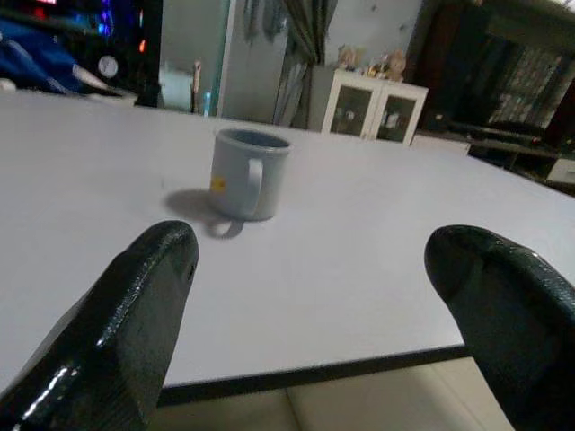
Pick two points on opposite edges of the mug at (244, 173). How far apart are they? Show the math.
Physical span ≈ 7.2 cm
Edge pixels: (211, 166), (281, 182)
Apparent span = √((281 − 211)² + (182 − 166)²) = 72 px
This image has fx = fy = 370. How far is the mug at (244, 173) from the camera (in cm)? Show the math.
Depth = focal length × physical span ÷ apparent span = 370 × 7.2 ÷ 72 = 37.0 cm
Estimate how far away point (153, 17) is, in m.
1.130
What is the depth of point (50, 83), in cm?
82.2
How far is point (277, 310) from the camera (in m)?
0.258
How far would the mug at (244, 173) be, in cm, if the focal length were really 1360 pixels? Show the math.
Depth = focal length × physical span ÷ apparent span = 1360 × 7.2 ÷ 72 = 136.0 cm
